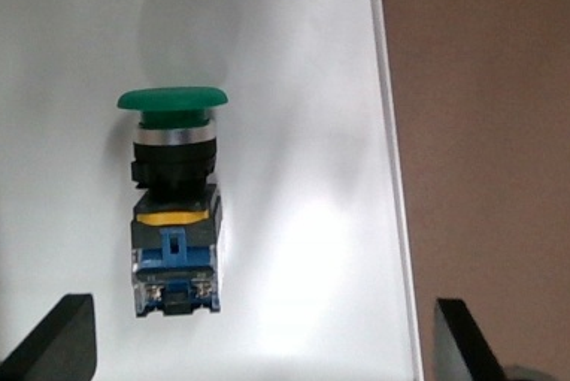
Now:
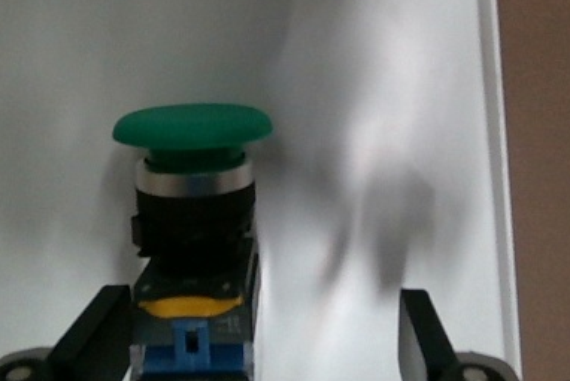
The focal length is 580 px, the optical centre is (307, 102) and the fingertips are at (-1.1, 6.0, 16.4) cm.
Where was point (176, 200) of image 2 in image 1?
[162, 147]
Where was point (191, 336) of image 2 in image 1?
[174, 241]
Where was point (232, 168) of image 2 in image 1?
[201, 126]
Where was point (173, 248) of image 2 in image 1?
[161, 180]
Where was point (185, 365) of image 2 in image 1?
[170, 261]
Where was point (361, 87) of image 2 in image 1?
[292, 72]
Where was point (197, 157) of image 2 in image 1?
[176, 117]
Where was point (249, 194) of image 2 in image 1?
[213, 145]
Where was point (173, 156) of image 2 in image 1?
[159, 116]
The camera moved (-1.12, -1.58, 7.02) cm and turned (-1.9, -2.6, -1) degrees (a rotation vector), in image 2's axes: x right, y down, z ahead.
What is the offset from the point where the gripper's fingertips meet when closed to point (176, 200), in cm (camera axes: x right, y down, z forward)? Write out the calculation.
In image 1: (162, 147)
Lens distortion: small
Corrected for the turn = (162, 147) rotated by (1.9, 2.6, 1) degrees = (189, 125)
Parallax in y = 125 - 200 = -75 px
Pixels from centre = 125 - 102 = 23 px
Depth = (focal length × move down - pixels from centre × move ahead) / parallax = (580 × (-1.58) - 23 × 7.02) / (-75) = (-916.4 - 161.46) / (-75) = -1077.86 / (-75) = 14.4 cm
Right of the camera = (x - centre x) × depth / focal length = (176 - 307) × 14.4 / 580 = -3.3 cm
Down from the camera = (y - centre y) × depth / focal length = (200 - 102) × 14.4 / 580 = 2.4 cm
From the fingertips = (right, down, depth) - fingertips = (-3.3, 2.4, 14.4) - (-1.1, 6.0, 16.4) = (-2.2, -3.6, -2.0) cm
Would closing now pinch that exact spot? no
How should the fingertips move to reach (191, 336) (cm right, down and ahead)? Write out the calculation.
In image 1: (174, 241)
Lens distortion: small
Corrected for the turn = (174, 241) rotated by (1.9, 2.6, 1) degrees = (200, 218)
Parallax in y = 218 - 336 = -118 px
Pixels from centre = 218 - 102 = 116 px
Depth = (focal length × move down - pixels from centre × move ahead) / parallax = (580 × (-1.58) - 116 × 7.02) / (-118) = (-916.4 - 814.32) / (-118) = -1730.72 / (-118) = 14.7 cm
Right of the camera = (x - centre x) × depth / focal length = (191 - 307) × 14.7 / 580 = -2.9 cm
Down from the camera = (y - centre y) × depth / focal length = (336 - 102) × 14.7 / 580 = 5.9 cm
From the fingertips = (right, down, depth) - fingertips = (-2.9, 5.9, 14.7) - (-1.1, 6.0, 16.4) = (-1.8, -0.1, -1.7) cm
Would closing now pinch that exact spot? yes
